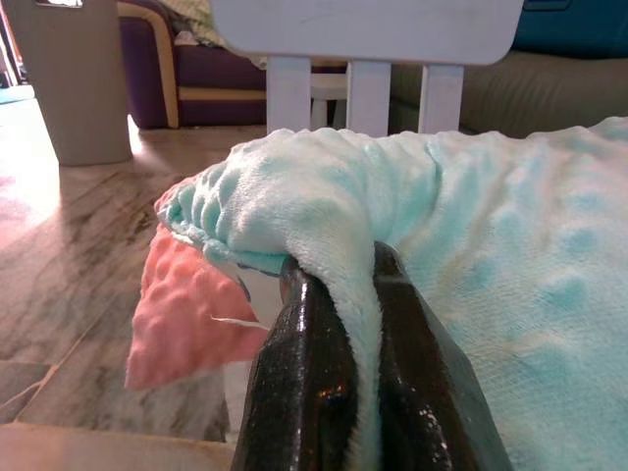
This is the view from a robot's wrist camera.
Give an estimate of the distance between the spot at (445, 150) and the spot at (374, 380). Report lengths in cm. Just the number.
12.5

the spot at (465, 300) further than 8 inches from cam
no

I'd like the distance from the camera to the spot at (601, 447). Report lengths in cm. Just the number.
7.3

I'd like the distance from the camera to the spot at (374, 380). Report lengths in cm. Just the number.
6.1

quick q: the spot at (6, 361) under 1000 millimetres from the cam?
yes

